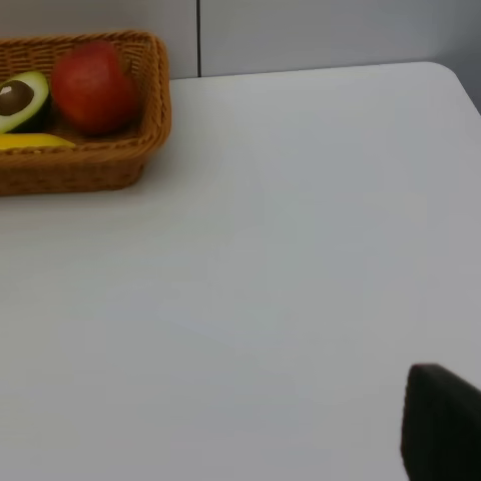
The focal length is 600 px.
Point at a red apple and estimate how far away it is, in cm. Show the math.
Pixel: (95, 95)
Opposite edges: (71, 52), (117, 128)
Size in the image = √((117 − 71)² + (128 − 52)²) = 89 px
Real size ≈ 7.8 cm
Depth = focal length × real size / size in the image = 600 × 7.8 / 89 = 52.6 cm
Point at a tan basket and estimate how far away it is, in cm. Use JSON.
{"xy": [104, 162], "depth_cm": 48.6}
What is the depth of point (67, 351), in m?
0.430
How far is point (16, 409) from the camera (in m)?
0.401
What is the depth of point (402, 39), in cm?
64.3
